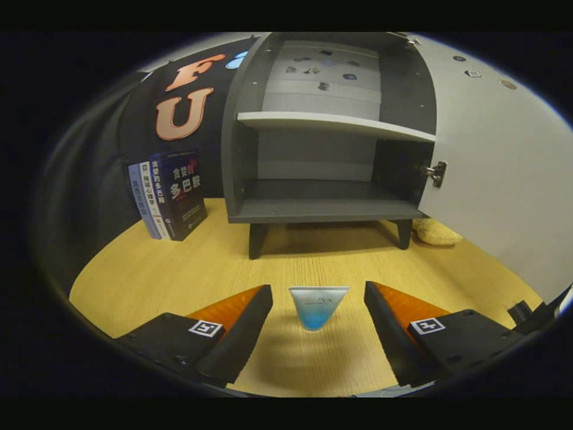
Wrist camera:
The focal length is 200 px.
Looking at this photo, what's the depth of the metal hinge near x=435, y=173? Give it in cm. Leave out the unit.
33.4
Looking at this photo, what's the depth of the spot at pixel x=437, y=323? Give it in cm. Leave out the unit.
5.8
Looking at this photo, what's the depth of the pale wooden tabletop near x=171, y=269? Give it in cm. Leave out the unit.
37.2
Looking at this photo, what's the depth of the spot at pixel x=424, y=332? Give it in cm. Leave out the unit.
5.5
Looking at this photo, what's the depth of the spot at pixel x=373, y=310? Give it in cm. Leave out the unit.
11.2
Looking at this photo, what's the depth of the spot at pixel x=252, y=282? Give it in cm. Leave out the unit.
35.0
